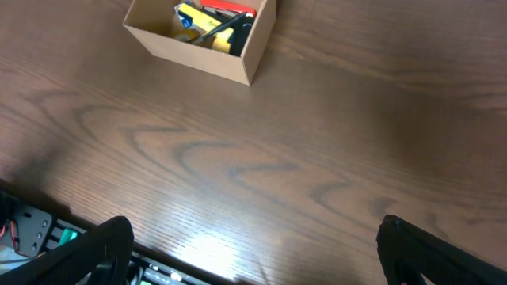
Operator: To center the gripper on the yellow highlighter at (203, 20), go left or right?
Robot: left
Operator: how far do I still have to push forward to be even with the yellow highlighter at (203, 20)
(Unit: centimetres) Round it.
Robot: 41 centimetres
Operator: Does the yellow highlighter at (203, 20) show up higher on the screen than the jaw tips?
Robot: yes
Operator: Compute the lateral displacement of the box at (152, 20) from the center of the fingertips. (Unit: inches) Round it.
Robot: left 7 inches
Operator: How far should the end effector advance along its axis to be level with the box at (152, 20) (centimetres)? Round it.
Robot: 40 centimetres
